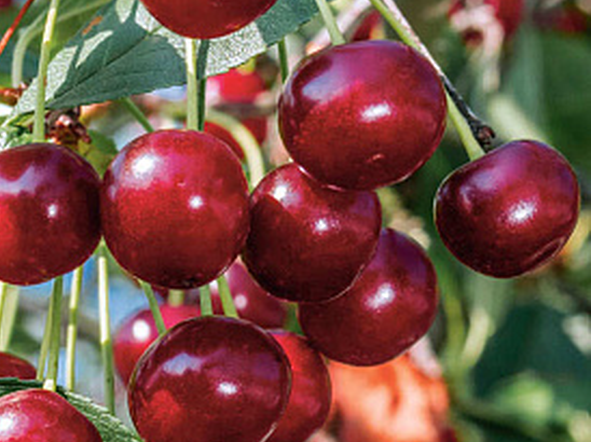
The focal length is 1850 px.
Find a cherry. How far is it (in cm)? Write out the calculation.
Pixel: (363, 113)
Endpoints: (281, 128), (445, 98)
Apparent span = sqrt((445 - 281)**2 + (128 - 98)**2) = 167 px
Physical span ~ 2.0 cm
Depth = focal length * physical span / apparent span = 1850 * 2.0 / 167 = 22.2 cm
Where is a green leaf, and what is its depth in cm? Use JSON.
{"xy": [160, 52], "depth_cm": 25.2}
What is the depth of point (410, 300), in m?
0.26
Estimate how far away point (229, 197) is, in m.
0.23
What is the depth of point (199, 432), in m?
0.23
